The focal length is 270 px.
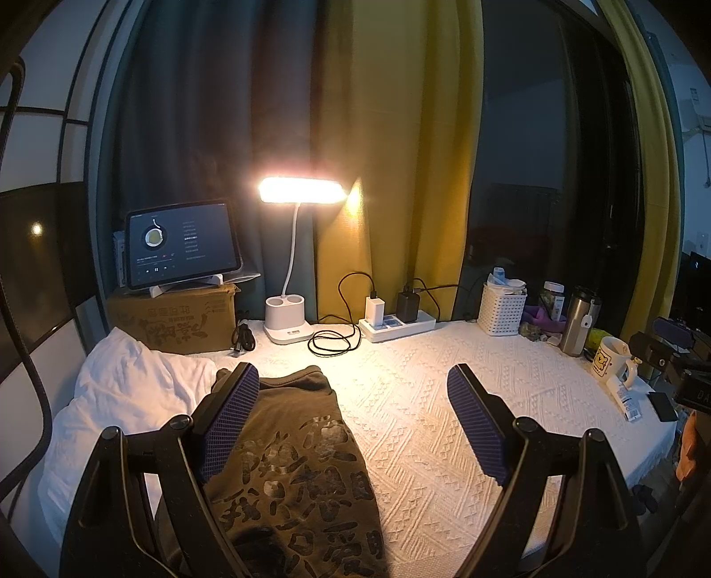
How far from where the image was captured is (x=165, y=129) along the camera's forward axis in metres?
0.418

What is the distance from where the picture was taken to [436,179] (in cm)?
54.7

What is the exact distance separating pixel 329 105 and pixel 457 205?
340 millimetres

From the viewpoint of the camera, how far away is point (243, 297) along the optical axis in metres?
0.602

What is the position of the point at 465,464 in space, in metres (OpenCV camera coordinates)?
(0.150, 0.230, 0.297)

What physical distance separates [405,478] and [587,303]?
544 mm

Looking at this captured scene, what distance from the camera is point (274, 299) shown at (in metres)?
0.599

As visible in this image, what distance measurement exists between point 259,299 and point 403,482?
49.0 centimetres

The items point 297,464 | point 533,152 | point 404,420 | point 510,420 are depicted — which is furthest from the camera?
point 533,152

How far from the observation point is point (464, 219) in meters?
0.544

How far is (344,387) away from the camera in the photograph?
451mm

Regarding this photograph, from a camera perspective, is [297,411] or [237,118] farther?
[237,118]

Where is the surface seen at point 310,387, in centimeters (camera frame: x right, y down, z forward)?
(-6.7, 14.1, 39.5)

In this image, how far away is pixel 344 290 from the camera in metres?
0.633

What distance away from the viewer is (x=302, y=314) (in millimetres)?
626

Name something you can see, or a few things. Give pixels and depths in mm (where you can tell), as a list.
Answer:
- power strip (396, 325): 630 mm
- cardboard box (173, 320): 432 mm
- steel flask (578, 320): 481 mm
- brown printed garment (293, 467): 251 mm
- mug (611, 360)
- lit desk lamp (302, 191): 470 mm

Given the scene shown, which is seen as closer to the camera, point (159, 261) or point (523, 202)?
point (159, 261)

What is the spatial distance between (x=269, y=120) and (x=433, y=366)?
587 millimetres
